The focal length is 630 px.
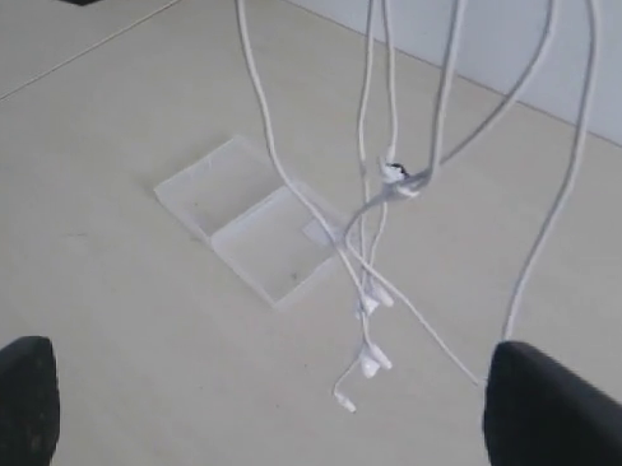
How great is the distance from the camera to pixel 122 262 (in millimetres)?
575

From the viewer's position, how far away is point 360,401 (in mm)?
479

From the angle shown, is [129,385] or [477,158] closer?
[129,385]

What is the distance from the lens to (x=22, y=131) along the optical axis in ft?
2.304

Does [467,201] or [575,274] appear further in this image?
[467,201]

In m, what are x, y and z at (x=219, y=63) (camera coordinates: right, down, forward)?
(-0.112, -0.210, 0.761)

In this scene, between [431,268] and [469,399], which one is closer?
[469,399]

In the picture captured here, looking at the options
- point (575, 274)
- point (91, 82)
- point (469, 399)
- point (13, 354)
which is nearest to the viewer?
point (13, 354)

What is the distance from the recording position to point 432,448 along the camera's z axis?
454mm

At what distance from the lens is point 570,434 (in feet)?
0.328

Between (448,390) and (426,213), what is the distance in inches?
6.85

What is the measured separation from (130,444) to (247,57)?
46.3cm

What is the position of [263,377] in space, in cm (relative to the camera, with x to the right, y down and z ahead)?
(-3.8, 11.3, 49.5)

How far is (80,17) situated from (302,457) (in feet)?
2.243

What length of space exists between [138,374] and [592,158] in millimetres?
461

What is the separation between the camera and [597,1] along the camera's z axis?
0.545 metres

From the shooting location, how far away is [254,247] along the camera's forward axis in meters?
0.574

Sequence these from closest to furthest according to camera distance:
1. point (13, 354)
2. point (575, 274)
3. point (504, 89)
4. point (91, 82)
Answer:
point (13, 354) → point (575, 274) → point (504, 89) → point (91, 82)

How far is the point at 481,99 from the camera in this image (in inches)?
26.95

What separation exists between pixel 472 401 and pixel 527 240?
164 mm

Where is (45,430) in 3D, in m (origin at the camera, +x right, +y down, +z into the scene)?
(-0.051, 0.038, 0.119)

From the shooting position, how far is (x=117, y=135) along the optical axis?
27.11 inches

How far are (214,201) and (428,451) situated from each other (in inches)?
11.84
